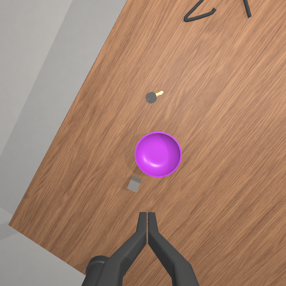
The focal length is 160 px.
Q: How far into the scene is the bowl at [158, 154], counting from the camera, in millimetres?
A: 394 millimetres
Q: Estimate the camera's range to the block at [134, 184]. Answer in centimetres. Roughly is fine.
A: 39 centimetres
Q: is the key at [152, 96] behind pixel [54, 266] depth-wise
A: no
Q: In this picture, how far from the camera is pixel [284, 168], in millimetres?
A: 373 millimetres
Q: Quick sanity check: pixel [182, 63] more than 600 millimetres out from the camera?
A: no
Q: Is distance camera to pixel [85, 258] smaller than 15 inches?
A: no
